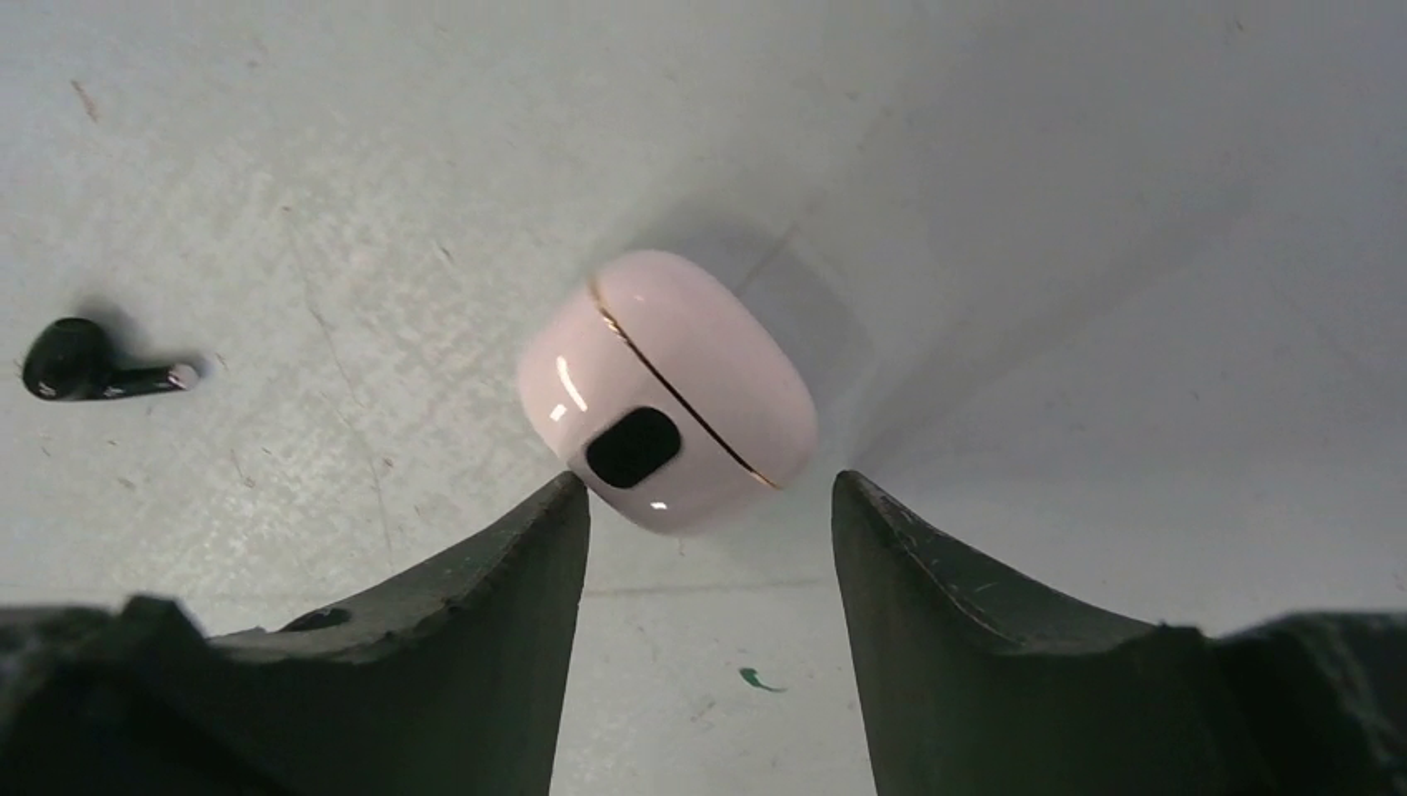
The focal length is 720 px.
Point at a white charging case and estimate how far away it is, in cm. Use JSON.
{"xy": [661, 388], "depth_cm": 12.3}
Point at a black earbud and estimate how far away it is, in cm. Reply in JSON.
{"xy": [70, 364], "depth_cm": 15.0}
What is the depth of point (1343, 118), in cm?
11.5
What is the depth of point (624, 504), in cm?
13.3
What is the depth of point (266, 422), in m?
0.161
